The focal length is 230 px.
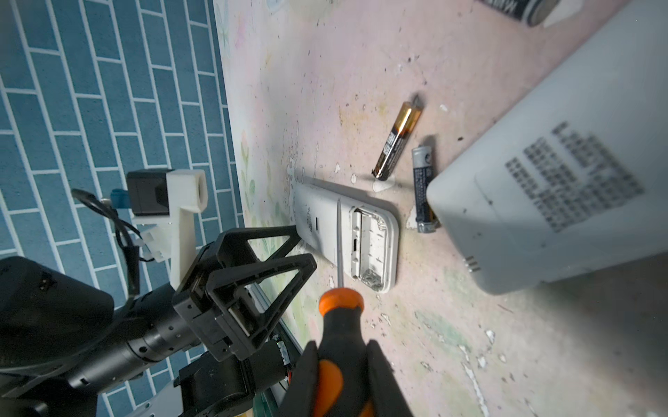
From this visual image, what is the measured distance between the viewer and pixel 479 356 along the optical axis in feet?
0.395

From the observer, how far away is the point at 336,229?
0.188 meters

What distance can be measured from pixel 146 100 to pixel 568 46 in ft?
2.151

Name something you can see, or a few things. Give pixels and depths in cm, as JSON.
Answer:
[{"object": "orange-and-black screwdriver", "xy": [336, 317], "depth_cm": 9.1}]

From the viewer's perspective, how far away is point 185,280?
188 mm

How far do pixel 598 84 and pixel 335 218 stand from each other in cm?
14.7

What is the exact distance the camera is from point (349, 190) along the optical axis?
0.191m

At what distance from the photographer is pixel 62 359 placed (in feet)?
0.524

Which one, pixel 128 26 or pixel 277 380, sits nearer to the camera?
pixel 277 380

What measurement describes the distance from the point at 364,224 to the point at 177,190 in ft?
0.461

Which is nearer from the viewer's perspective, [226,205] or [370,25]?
[370,25]

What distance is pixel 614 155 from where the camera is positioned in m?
0.061

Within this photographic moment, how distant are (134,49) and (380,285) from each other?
25.29 inches

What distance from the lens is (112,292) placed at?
506mm

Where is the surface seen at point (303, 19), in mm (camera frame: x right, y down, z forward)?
(-31, -163, 205)

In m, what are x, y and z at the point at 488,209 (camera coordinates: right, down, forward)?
(0.056, -0.003, 0.089)

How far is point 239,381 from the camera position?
1.112 feet

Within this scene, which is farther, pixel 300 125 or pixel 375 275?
pixel 300 125
